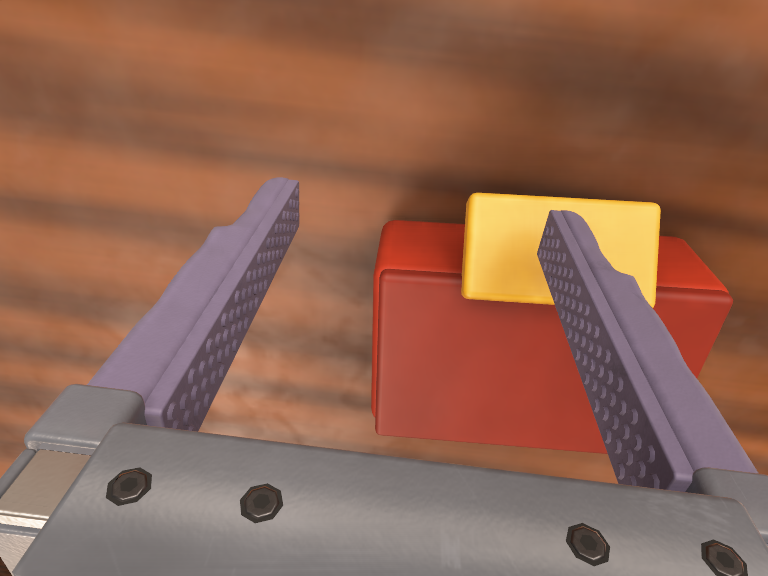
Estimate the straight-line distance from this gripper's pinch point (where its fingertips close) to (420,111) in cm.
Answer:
6.6

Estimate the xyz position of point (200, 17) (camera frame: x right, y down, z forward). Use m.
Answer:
(-0.072, -0.106, 0.196)

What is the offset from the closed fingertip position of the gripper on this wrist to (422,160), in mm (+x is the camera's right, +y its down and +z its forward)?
(5, -33, 55)

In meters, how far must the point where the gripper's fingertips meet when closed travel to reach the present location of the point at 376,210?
0.073

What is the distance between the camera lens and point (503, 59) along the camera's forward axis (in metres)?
0.196

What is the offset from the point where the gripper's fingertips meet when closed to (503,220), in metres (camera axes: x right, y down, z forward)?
(0.032, -0.001, 0.018)

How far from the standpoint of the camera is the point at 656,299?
188mm

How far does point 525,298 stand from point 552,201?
1.45 inches

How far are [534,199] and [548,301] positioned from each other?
0.124 ft

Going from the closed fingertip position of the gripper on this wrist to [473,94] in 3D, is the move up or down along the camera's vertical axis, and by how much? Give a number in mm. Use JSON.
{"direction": "up", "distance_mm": 56}

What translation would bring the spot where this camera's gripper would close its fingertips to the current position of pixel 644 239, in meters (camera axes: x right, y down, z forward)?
(0.082, 0.006, 0.015)

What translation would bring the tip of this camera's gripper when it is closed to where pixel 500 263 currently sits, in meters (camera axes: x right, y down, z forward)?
(0.031, 0.014, 0.017)

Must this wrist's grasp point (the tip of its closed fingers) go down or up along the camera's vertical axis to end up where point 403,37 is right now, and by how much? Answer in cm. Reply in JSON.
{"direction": "up", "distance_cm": 7.4}

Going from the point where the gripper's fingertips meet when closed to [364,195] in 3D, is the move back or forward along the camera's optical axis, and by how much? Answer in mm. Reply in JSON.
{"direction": "forward", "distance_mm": 66}

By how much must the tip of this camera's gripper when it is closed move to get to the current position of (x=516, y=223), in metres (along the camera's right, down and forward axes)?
(0.036, 0.000, 0.017)

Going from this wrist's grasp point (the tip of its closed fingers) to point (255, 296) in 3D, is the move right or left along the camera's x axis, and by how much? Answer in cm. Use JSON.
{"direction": "left", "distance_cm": 4.5}

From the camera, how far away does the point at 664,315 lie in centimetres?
19.1

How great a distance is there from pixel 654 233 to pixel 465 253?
68mm

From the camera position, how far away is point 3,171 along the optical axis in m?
0.240

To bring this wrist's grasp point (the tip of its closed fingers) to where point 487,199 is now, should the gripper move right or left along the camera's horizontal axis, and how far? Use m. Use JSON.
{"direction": "right", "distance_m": 0.026}
